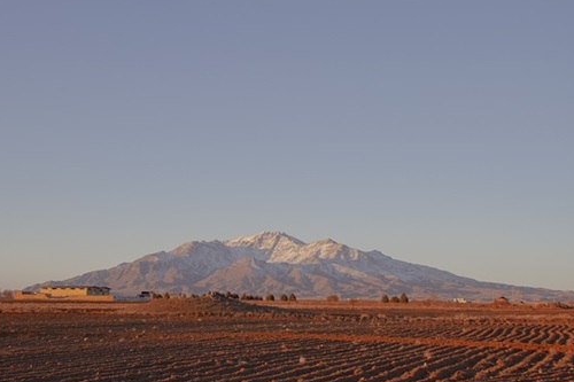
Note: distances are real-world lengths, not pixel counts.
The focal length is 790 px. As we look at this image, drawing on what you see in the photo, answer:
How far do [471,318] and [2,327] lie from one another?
38.0 metres

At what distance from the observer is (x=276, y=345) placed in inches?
1246

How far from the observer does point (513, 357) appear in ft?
91.4

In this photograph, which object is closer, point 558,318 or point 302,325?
point 302,325

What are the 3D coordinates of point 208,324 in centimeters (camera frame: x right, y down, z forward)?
(-522, 884, 5217)

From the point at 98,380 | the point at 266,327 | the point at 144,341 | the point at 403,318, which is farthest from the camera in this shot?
the point at 403,318

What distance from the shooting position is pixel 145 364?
23553mm

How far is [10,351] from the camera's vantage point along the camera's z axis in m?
28.2

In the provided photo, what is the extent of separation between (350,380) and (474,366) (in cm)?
603

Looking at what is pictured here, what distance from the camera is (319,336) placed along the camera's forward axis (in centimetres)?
3805

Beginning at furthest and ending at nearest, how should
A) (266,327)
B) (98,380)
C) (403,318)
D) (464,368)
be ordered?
(403,318)
(266,327)
(464,368)
(98,380)

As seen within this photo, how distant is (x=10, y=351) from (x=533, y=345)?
20.9m

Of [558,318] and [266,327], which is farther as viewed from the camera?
[558,318]

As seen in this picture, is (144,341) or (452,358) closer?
(452,358)

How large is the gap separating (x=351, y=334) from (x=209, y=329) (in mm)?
8826

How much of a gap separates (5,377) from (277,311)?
55.5 meters

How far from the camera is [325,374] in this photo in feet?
70.1

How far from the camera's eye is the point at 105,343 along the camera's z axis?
1291 inches

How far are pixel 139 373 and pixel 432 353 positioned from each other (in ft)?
37.9

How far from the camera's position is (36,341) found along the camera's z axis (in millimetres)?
34201

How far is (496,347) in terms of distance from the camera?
107 ft

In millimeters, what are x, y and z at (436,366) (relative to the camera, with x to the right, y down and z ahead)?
(4524, 5310, 23898)

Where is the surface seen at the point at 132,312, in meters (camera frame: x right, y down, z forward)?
(-14.03, 11.07, 71.29)
